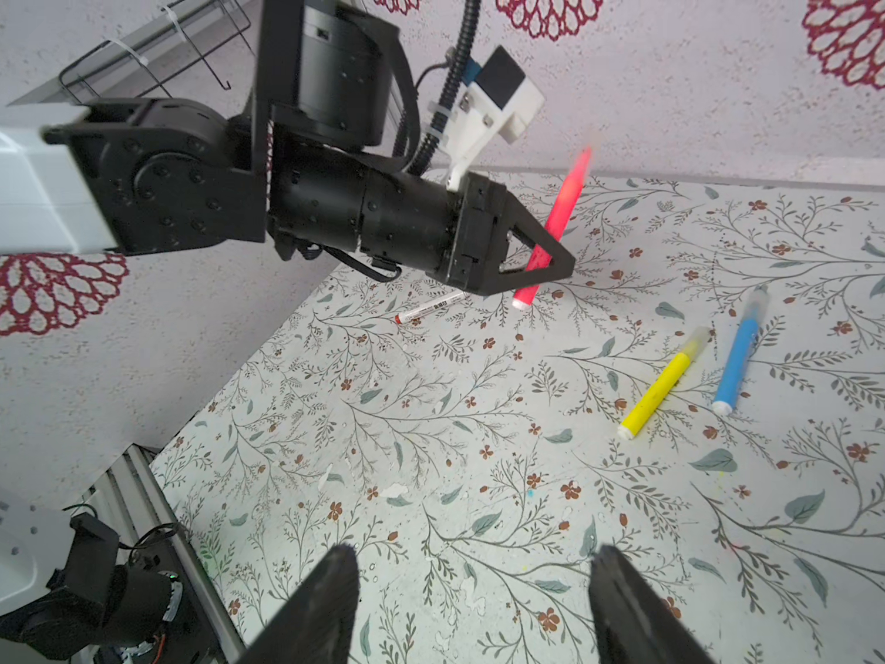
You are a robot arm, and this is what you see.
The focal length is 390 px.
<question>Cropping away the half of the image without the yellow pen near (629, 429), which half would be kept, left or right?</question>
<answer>right</answer>
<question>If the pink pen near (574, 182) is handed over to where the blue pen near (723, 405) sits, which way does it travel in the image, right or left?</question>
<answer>right</answer>
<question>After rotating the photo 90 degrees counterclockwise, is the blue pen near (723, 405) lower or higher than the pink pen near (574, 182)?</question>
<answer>higher</answer>
